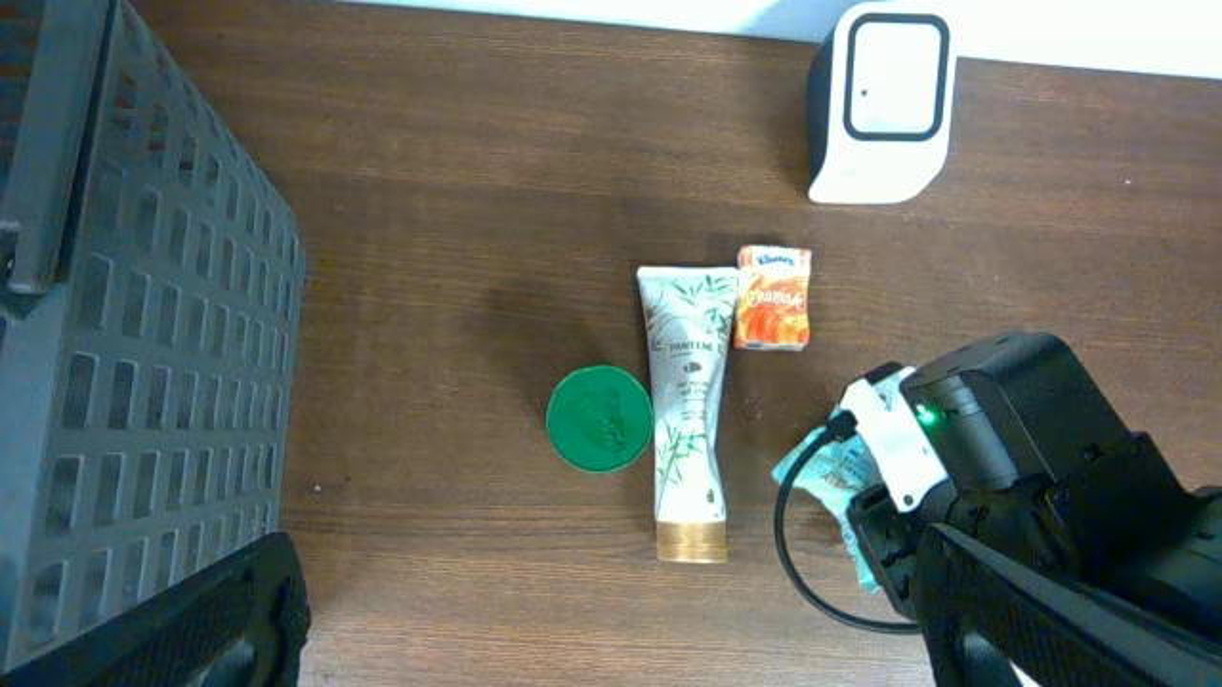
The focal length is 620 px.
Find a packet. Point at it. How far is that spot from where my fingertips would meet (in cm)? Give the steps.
Where the fingertips would meet: at (607, 563), depth ≈ 9.5 cm
Packet: at (774, 268), depth ≈ 45.9 cm
Forward = object depth − fingertip depth = 45.9 − 9.5 = 36.4 cm
Right of the fingertips ≈ 11.9 cm
Down from the fingertips ≈ -9.0 cm
Straight-line distance = √(forward² + right² + down²) = √(36.4² + 11.9² + (-9.0)²) = 39.3 cm
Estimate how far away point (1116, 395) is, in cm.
48.9
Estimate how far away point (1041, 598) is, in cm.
7.2
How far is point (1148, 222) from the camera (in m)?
0.514
